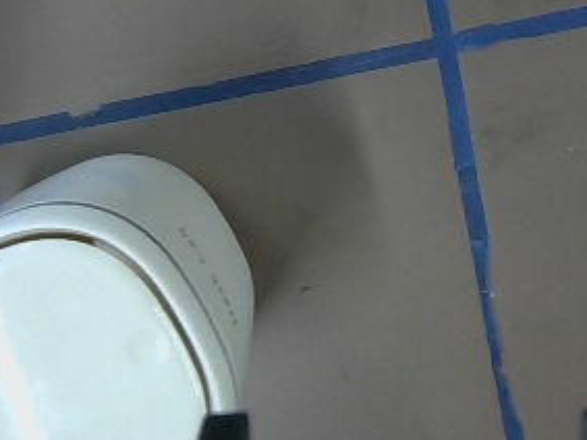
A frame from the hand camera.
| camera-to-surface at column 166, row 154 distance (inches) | 19.0 |
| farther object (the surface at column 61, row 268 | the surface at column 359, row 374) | surface at column 359, row 374 |
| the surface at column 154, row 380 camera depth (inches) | 14.5 |
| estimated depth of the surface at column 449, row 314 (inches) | 19.5 |
